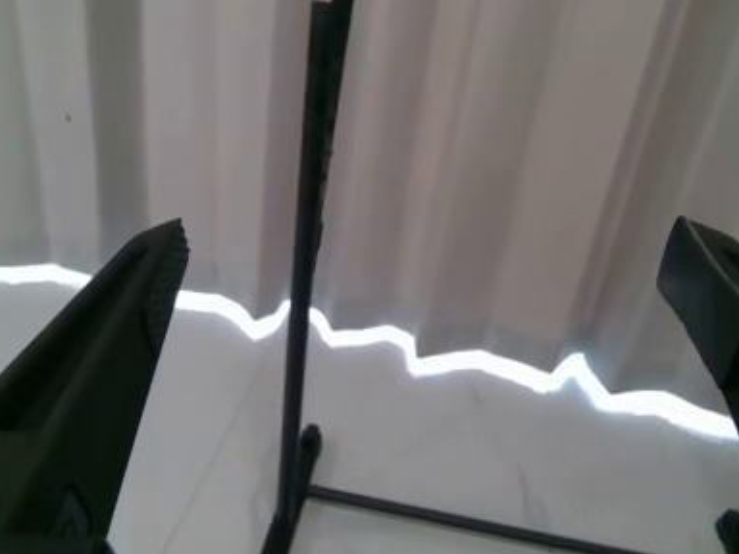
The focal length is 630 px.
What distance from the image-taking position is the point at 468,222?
1070 mm

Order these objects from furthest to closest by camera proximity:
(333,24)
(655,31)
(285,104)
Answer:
(285,104)
(655,31)
(333,24)

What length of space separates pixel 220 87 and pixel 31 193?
1.719 ft

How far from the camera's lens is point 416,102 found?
1.037 metres

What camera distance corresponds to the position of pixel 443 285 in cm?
112.5

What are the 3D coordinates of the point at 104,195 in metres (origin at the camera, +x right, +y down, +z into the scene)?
(-0.502, -0.155, 1.190)

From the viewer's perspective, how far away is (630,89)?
3.041ft

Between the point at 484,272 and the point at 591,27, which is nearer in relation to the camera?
the point at 591,27

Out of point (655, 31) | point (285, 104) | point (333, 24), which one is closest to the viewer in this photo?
point (333, 24)

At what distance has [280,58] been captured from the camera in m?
1.001

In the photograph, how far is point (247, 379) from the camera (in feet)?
3.970

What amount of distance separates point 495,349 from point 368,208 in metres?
0.384

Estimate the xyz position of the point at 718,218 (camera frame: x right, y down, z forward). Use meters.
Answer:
(0.572, -0.096, 1.015)

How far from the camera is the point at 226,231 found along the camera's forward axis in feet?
3.897

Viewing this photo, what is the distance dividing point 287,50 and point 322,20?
18.27 inches

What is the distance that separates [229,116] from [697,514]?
104.6cm

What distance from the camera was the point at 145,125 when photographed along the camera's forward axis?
1.136m

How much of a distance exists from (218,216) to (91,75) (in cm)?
32.1

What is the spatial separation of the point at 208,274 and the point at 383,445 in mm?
493

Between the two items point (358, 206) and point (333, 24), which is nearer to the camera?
point (333, 24)

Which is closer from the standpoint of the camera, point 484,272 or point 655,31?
point 655,31

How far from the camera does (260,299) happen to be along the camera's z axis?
1.274m

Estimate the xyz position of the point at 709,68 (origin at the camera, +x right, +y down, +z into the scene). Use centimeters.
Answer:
(50.3, -30.9, 91.0)
